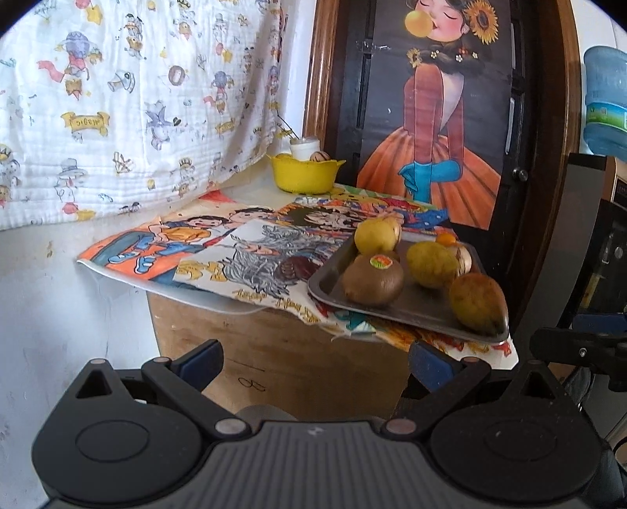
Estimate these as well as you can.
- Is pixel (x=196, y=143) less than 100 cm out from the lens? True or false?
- True
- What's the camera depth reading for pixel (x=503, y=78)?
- 80.0 cm
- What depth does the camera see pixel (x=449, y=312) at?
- 28.1 cm
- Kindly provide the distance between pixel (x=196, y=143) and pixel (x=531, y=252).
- 112.6 cm
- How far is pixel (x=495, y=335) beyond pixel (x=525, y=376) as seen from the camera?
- 15.1 cm
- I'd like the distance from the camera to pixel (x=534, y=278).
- 83.9 cm
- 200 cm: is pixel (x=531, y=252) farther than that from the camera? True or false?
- False
